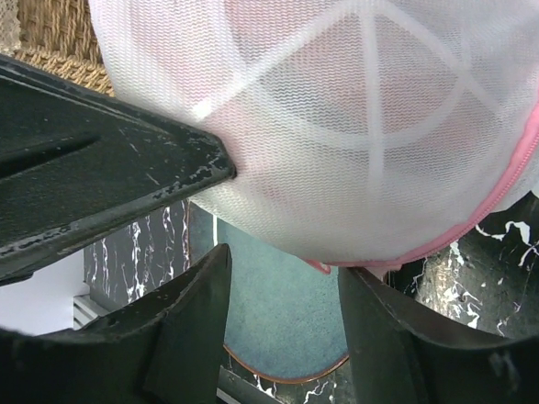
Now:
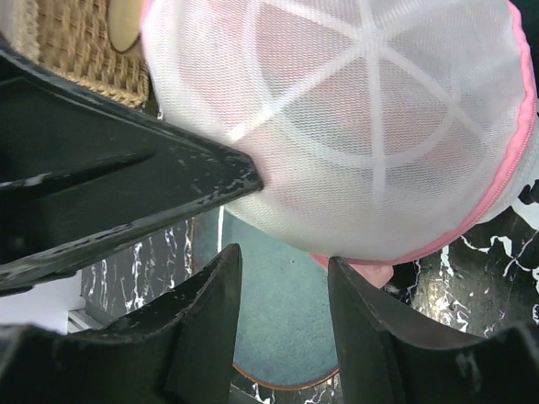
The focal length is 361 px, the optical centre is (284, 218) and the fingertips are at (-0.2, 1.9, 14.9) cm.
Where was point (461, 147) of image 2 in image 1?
[473, 123]
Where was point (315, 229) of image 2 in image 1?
[301, 223]
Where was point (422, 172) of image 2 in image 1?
[427, 153]
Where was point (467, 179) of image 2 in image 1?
[480, 161]
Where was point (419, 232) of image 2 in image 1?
[425, 225]
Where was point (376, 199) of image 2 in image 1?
[372, 187]
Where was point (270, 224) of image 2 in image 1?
[247, 219]
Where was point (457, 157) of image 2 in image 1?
[468, 135]
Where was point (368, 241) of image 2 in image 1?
[367, 234]
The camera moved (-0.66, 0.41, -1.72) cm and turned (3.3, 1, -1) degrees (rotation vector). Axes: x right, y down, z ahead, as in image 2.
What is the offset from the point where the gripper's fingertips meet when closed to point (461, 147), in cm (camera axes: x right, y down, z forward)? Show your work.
Same point in image 1: (473, 123)
Lens distortion: small
Corrected for the turn = (473, 123) rotated by (-3.3, -1, 1) degrees = (464, 149)
Shift in x = 464 - 461 = 3 px, too small to triangulate
Depth by eye ≈ 13.4 cm
Right of the camera = (x - centre x) × depth / focal length = (461 - 284) × 13.4 / 361 = 6.6 cm
Down from the camera = (y - centre y) × depth / focal length = (147 - 218) × 13.4 / 361 = -2.6 cm
From the fingertips = (right, down, depth) - fingertips = (6.6, -2.6, 13.4) - (-0.2, 1.9, 14.9) = (6.8, -4.5, -1.5) cm
Between the fingers? no
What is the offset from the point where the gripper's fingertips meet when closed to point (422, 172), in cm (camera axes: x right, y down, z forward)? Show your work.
Same point in image 1: (427, 153)
Lens distortion: small
Corrected for the turn = (427, 153) rotated by (-3.3, -1, 1) degrees = (420, 177)
Shift in y = 177 - 172 = 5 px, too small to triangulate
Depth by eye ≈ 13.1 cm
Right of the camera = (x - centre x) × depth / focal length = (422 - 284) × 13.1 / 361 = 5.0 cm
Down from the camera = (y - centre y) × depth / focal length = (172 - 218) × 13.1 / 361 = -1.7 cm
From the fingertips = (right, down, depth) - fingertips = (5.0, -1.7, 13.1) - (-0.2, 1.9, 14.9) = (5.2, -3.6, -1.8) cm
Between the fingers? no
